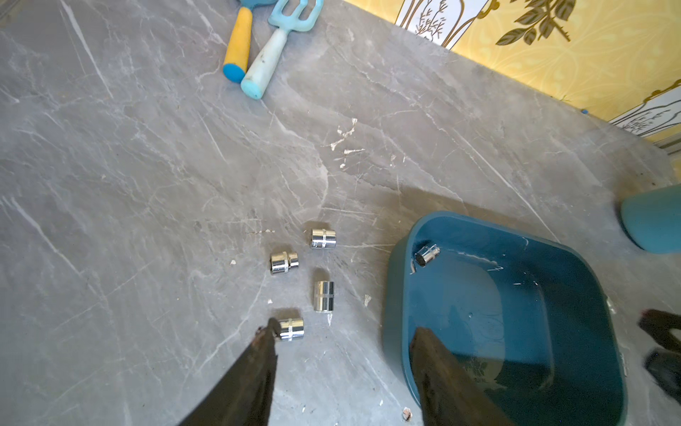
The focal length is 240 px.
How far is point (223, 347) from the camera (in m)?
0.20
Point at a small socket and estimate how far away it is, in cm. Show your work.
Position in the image: (282, 261)
Edges: (270, 264), (298, 259)
Size in the image = sqrt((298 - 270)^2 + (264 - 259)^2) = 28 px
Real size ≈ 2.6 cm
Distance from the camera = focal length * real size / size in the image = 240 * 2.6 / 28 = 22.3 cm
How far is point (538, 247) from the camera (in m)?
0.27
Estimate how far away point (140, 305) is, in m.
0.20
